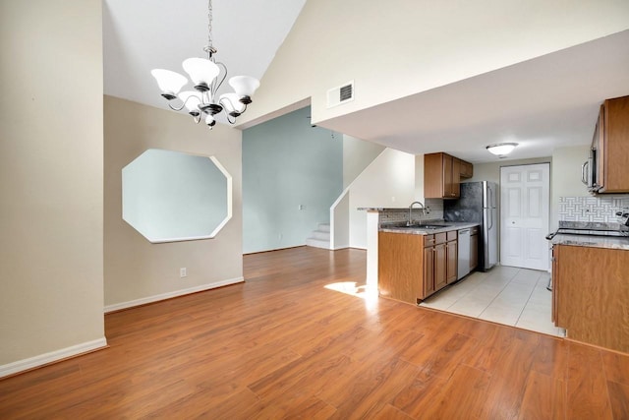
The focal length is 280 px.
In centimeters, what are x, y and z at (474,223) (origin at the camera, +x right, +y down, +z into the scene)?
(285, 25, 493)

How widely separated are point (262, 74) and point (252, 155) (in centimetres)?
316

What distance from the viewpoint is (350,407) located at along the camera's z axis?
1.63m

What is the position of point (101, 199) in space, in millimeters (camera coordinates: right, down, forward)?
(-1820, -92, 2357)

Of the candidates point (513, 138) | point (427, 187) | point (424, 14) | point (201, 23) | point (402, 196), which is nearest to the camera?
point (424, 14)

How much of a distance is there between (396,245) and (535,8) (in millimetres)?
2524

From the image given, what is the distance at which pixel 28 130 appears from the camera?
2.04 meters

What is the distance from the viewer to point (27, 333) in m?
2.04

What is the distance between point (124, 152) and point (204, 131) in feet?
3.39

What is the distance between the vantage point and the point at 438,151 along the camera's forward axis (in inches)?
179

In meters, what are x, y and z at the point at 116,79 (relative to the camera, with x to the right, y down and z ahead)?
(-2.11, -1.39, 2.93)

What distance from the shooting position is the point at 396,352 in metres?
2.25

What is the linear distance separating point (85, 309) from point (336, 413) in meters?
2.17

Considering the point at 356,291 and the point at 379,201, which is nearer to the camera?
the point at 356,291

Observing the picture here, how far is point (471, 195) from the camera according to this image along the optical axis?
510 centimetres

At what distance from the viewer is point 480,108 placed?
2535 millimetres

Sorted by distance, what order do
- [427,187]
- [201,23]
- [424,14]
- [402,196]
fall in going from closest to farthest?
[424,14]
[201,23]
[427,187]
[402,196]

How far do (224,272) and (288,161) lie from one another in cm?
406

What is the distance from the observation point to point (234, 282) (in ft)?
13.7

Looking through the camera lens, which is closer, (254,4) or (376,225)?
(254,4)

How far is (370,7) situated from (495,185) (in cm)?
427

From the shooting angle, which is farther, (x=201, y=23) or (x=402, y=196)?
(x=402, y=196)

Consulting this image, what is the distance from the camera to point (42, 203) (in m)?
2.10
